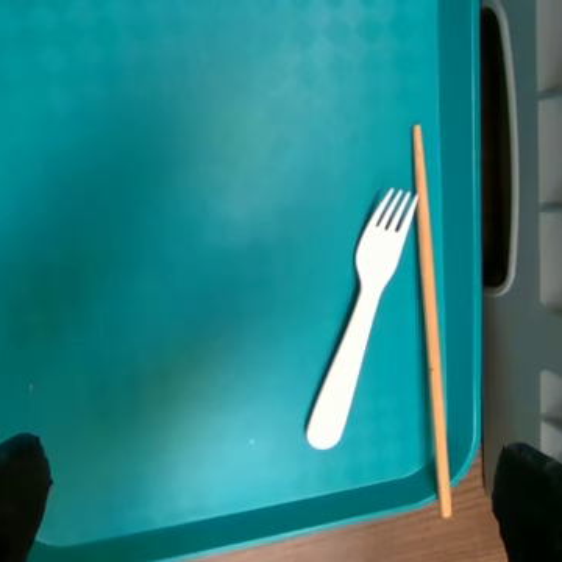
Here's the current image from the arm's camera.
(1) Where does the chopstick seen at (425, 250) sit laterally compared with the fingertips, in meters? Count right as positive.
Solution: 0.086
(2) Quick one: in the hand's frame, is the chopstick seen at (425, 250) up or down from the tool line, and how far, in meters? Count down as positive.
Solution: 0.037
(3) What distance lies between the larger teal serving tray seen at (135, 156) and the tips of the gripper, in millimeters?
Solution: 204
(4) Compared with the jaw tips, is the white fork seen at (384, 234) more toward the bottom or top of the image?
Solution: top
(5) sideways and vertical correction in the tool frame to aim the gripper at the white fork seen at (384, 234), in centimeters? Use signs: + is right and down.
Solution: (6.2, 2.8)
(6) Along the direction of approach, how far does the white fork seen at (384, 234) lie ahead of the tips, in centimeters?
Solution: 19.5
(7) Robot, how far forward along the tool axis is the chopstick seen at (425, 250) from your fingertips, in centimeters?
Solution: 19.4
